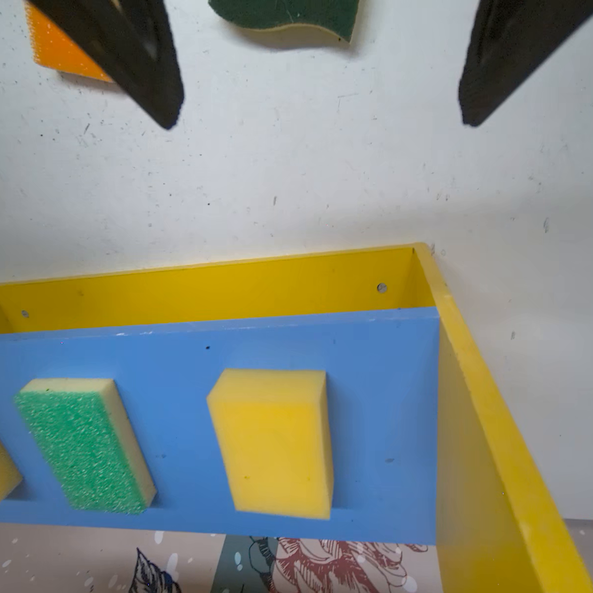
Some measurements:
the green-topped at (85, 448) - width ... 7.2 cm
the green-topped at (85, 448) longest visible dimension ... 11.3 cm
